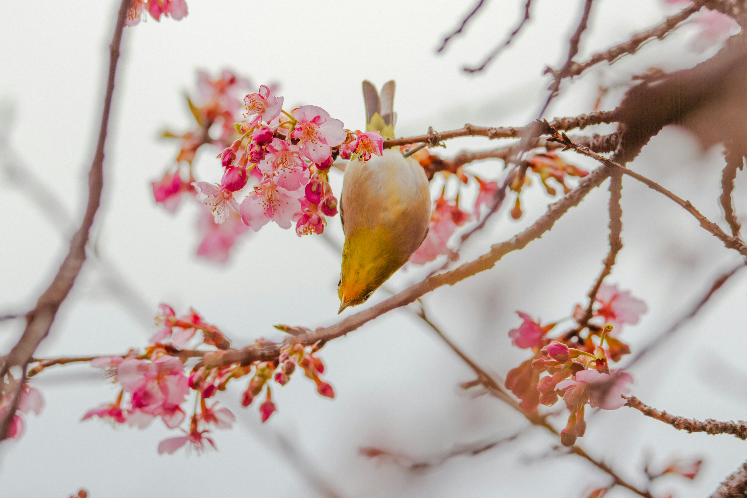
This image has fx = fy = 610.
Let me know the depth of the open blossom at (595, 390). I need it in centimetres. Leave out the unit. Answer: 22.5
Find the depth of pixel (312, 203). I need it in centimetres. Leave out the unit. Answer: 26.5
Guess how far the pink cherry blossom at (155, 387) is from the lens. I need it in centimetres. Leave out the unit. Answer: 29.2
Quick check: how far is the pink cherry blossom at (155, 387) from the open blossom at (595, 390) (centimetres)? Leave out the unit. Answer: 20.0
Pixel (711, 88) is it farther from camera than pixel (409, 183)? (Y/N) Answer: N
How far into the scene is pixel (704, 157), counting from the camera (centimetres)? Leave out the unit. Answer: 23.3
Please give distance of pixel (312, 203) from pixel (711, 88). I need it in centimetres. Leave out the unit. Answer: 16.1
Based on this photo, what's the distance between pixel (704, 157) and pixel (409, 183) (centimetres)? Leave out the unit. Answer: 12.8
